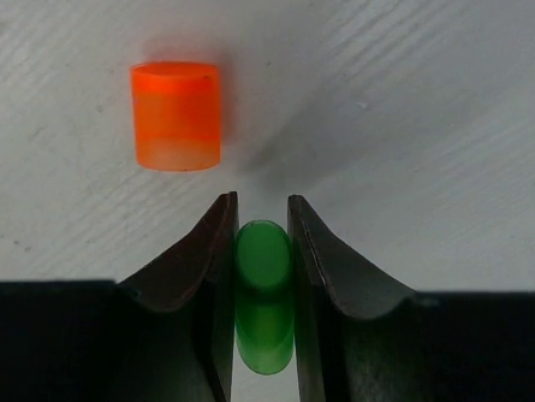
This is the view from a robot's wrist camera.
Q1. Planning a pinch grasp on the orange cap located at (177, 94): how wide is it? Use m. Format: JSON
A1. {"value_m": 0.026}

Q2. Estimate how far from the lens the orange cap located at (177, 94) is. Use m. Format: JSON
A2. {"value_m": 0.135}

